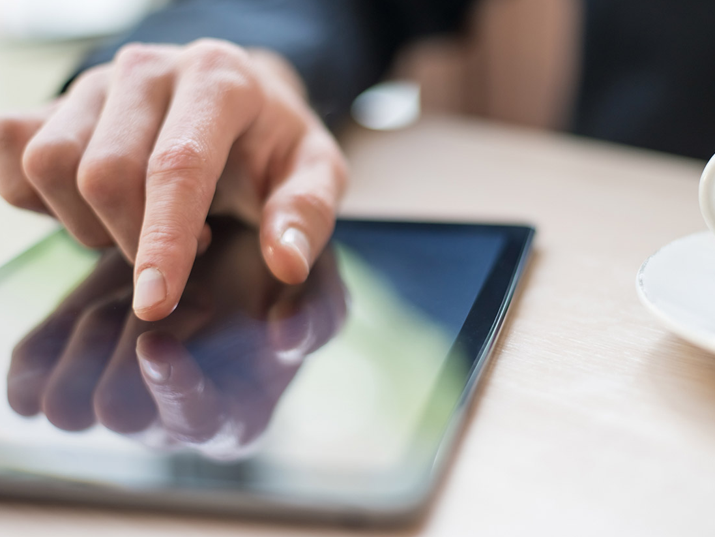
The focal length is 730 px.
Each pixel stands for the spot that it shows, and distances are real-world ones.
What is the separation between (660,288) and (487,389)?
0.09 metres

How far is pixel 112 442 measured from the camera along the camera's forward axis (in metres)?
0.27

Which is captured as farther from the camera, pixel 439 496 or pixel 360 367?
pixel 360 367

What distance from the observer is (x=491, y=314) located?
351 millimetres

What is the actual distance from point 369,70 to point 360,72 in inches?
1.6

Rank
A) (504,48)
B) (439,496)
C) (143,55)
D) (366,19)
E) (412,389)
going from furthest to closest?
(504,48), (366,19), (143,55), (412,389), (439,496)

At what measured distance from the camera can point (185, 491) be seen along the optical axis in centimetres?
24

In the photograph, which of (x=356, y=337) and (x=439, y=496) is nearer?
(x=439, y=496)

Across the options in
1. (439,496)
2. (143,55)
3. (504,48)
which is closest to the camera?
(439,496)

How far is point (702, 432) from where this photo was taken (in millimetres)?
265

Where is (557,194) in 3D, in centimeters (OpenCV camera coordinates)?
(16, -6, 59)

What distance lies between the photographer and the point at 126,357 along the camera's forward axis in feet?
1.09

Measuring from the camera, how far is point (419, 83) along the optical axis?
5.19ft

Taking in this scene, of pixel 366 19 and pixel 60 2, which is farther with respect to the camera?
pixel 60 2

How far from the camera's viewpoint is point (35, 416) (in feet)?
0.95

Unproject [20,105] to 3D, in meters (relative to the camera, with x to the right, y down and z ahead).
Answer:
(-0.40, -0.19, 0.89)

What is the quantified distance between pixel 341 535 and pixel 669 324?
157 millimetres

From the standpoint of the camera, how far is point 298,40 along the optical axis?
0.73m

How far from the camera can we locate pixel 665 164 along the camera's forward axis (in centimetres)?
65

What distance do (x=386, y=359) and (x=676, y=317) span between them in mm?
122

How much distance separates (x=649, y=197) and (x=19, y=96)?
766mm

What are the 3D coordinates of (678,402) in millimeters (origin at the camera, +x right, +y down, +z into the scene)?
(130, 54, 286)

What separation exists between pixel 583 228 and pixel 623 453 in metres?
0.28
